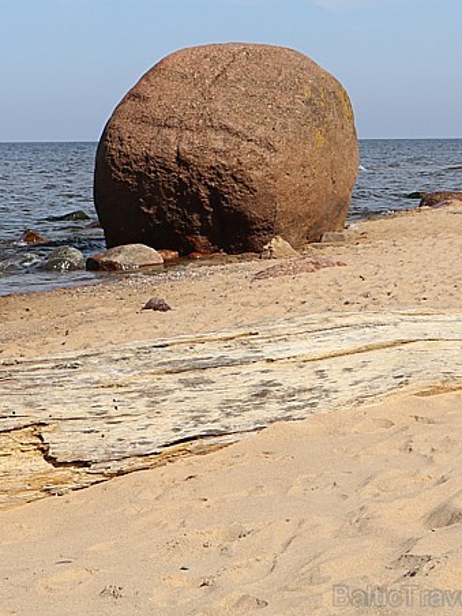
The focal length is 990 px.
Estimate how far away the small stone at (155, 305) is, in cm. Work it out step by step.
Edge pixels: (142, 307), (172, 309)
Actual size ≈ 31.2 cm
Size in pixels = √((172 − 142)² + (309 − 307)²) = 30 px
Distance from the camera = focal length × actual size ÷ size in pixels = 990 × 31.2 ÷ 30 = 1029.6 cm
